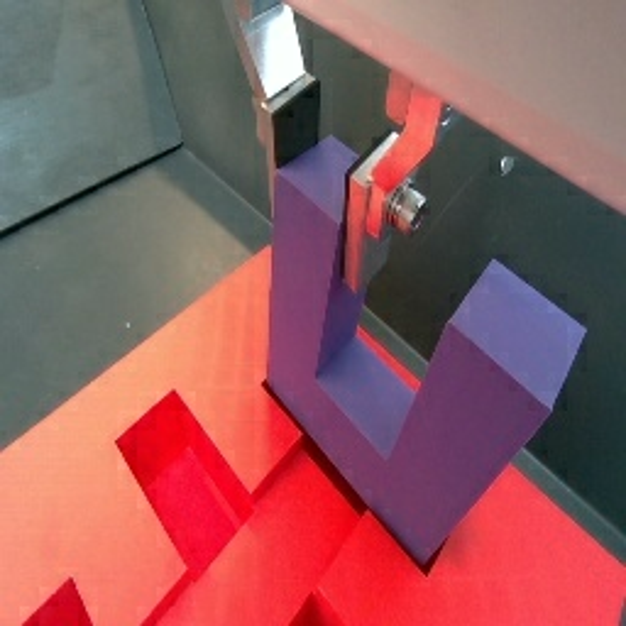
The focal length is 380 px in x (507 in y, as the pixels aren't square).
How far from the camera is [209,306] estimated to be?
0.766ft

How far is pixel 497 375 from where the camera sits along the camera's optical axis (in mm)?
102

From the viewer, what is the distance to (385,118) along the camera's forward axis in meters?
0.268

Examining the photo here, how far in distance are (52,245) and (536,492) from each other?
0.385 m

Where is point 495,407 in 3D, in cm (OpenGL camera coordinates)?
(5.3, -2.0, -10.7)

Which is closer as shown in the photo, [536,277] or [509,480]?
[509,480]

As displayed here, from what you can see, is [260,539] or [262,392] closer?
[260,539]

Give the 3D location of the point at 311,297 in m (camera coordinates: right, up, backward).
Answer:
(0.002, 0.005, -0.149)

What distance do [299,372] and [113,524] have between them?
94mm

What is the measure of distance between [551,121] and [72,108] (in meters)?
0.433

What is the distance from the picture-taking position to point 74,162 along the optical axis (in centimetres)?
37.0

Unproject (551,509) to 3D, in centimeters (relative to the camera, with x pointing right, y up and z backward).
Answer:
(11.5, -6.9, -17.7)

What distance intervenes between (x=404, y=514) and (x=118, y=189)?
35.8cm

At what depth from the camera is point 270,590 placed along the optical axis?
0.162 m

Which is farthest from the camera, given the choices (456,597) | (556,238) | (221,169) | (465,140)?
(221,169)

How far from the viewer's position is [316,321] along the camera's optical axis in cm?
15.2

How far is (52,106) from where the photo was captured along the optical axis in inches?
14.35

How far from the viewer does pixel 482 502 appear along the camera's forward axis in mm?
177

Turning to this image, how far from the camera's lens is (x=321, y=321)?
0.493 ft

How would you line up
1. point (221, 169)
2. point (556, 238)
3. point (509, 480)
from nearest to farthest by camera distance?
1. point (509, 480)
2. point (556, 238)
3. point (221, 169)

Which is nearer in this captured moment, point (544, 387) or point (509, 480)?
point (544, 387)

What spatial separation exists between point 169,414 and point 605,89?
0.666 feet

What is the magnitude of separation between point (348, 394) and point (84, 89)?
0.378m
